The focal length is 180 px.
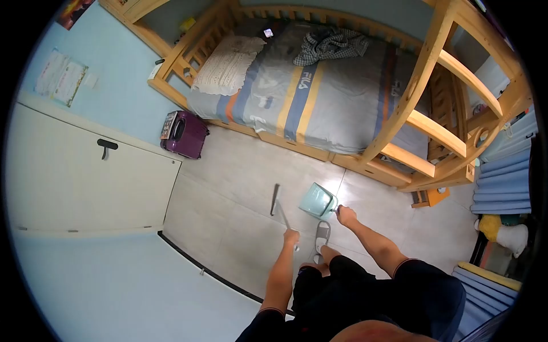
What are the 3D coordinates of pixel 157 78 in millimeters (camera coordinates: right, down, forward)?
(-867, -732, 932)

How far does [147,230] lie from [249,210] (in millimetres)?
1207

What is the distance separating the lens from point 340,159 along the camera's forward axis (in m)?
1.227

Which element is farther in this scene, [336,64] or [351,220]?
[336,64]

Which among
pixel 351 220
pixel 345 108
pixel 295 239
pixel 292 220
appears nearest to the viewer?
pixel 351 220

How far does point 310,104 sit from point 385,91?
22.84 inches

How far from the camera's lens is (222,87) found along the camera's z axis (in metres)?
1.223

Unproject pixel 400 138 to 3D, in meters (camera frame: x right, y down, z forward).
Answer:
(0.842, -0.256, 0.936)

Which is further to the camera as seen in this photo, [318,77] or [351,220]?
[318,77]

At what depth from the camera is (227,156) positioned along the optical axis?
5.167 ft

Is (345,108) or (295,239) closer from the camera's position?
(295,239)

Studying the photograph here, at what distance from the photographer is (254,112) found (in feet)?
3.885

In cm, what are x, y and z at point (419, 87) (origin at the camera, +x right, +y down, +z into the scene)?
(43.1, -26.8, 33.3)

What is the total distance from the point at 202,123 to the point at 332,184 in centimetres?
144.6

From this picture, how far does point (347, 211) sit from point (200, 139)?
157.1cm

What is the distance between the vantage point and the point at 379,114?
940 millimetres

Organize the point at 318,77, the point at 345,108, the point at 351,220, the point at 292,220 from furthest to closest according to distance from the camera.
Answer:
the point at 292,220
the point at 318,77
the point at 345,108
the point at 351,220

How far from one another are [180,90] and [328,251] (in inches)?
66.96

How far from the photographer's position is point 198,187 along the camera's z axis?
64.38 inches

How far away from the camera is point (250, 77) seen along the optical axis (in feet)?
3.961

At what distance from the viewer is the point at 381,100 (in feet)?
3.119

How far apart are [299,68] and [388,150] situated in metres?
0.892

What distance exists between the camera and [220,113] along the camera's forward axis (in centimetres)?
125.8
